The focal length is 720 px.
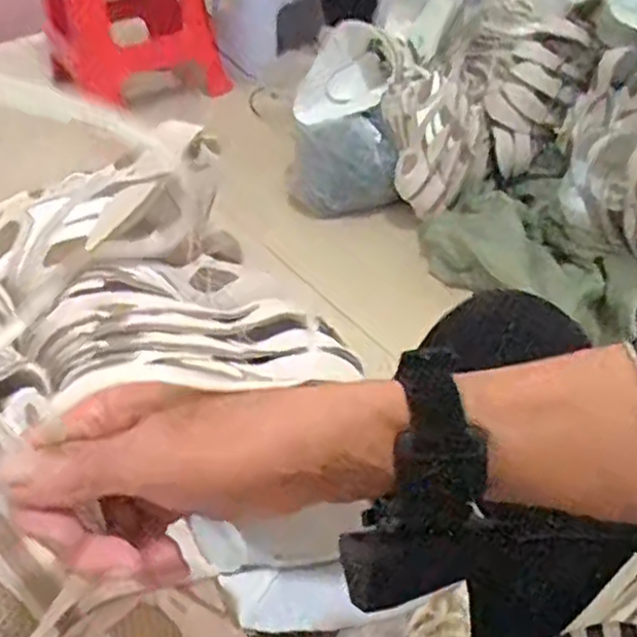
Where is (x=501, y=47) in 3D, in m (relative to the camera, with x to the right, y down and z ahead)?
(0.386, -0.571, 1.519)

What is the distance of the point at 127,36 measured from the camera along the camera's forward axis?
2091mm

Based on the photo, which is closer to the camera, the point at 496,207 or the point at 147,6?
the point at 496,207

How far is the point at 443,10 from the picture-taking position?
1.478 metres

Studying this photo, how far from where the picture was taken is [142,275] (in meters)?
0.633

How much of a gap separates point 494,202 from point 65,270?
99.0 cm

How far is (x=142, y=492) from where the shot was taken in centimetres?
25.2

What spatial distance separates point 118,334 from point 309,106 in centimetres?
116.0

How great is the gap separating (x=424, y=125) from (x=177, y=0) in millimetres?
1055

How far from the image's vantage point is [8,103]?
2.143 m

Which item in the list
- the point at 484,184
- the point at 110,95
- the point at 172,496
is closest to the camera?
the point at 172,496

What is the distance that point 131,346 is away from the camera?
502 millimetres

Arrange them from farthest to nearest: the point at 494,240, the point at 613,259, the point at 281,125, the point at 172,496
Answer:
the point at 281,125 > the point at 494,240 > the point at 613,259 > the point at 172,496

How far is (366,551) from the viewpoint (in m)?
0.298

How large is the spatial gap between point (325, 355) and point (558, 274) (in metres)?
0.864

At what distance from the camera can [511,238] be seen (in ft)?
4.294

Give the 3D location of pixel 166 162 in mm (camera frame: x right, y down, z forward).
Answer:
(-138, -142, 652)

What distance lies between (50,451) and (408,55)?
4.680 feet

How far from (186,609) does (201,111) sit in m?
2.029

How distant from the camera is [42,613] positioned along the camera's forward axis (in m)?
0.311

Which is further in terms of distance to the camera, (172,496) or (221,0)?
(221,0)

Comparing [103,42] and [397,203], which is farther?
[103,42]

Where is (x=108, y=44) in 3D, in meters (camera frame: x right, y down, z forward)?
(-0.609, -0.794, 2.096)
